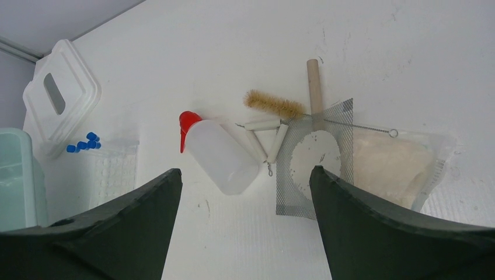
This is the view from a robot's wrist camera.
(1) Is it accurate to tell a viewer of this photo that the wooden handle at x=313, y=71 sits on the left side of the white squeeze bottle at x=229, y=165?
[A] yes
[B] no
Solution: B
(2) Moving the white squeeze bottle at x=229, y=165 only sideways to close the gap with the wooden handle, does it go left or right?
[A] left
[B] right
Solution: B
